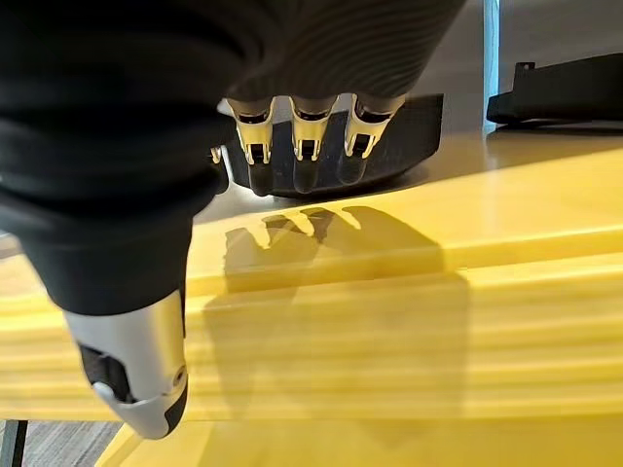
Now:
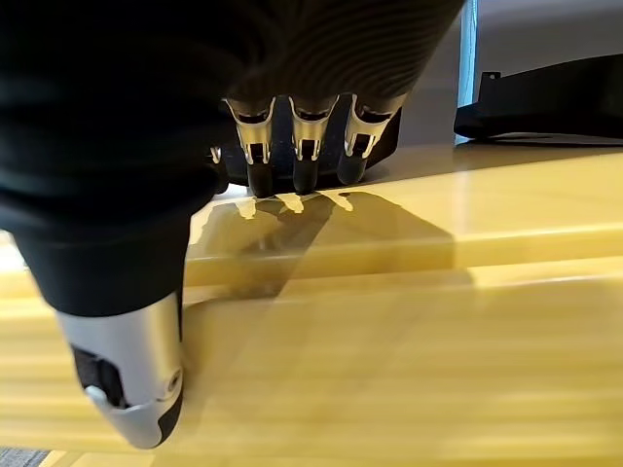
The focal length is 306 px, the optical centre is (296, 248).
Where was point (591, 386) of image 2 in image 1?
out of view
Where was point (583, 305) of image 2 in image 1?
out of view
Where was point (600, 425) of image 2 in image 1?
out of view
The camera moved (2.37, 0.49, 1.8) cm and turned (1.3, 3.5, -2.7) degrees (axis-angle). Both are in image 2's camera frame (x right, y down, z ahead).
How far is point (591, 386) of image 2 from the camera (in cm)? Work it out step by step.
Same point in image 1: out of view, so can't triangulate
Estimated depth: about 6.8 cm
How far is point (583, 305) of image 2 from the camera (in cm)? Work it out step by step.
Same point in image 1: out of view, so can't triangulate
Estimated depth: about 6.7 cm
